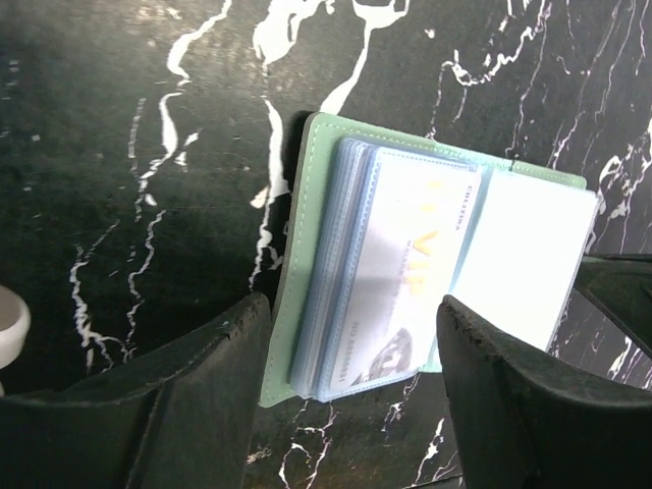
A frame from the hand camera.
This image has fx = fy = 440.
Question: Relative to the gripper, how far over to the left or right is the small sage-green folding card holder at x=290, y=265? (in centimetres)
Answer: To be in line with the small sage-green folding card holder at x=290, y=265, the fingertips should slide 2.0 cm left.

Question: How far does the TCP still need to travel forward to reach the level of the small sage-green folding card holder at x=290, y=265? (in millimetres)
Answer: Depth-wise, along the approach, the small sage-green folding card holder at x=290, y=265 lies in front of the fingers by 8 mm.

